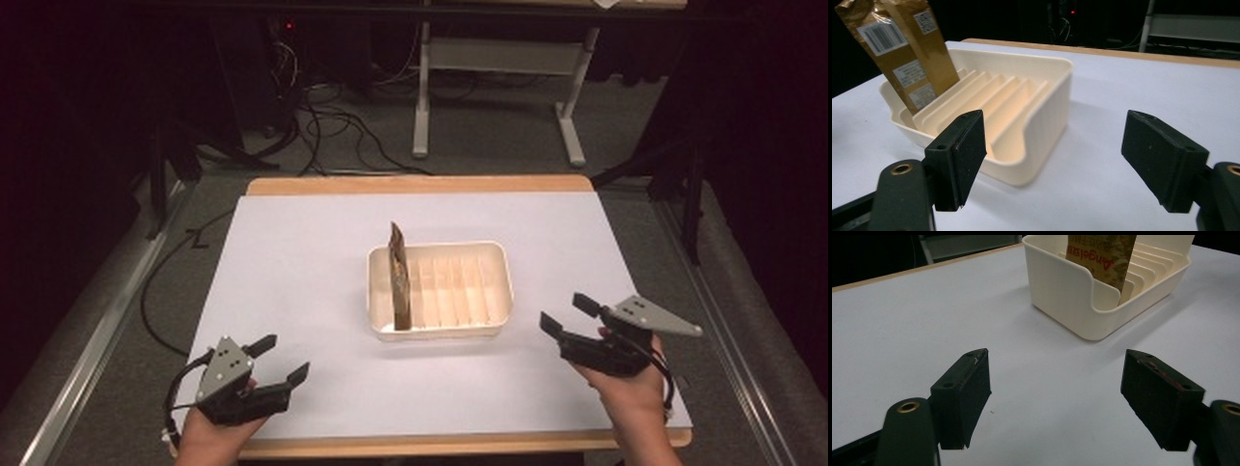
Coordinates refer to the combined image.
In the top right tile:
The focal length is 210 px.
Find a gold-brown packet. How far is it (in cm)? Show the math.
Position in the image: (898, 53)
Opposite edges: (874, 61), (934, 16)
Apparent span = √((934 − 874)² + (61 − 16)²) = 75 px
Physical span ≈ 8.6 cm
Depth = focal length × physical span / apparent span = 210 × 8.6 / 75 = 24.1 cm
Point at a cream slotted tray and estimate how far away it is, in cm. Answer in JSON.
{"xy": [1044, 111], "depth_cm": 19.9}
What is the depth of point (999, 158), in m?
0.208
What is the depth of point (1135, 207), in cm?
20.1
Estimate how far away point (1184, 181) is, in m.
0.071
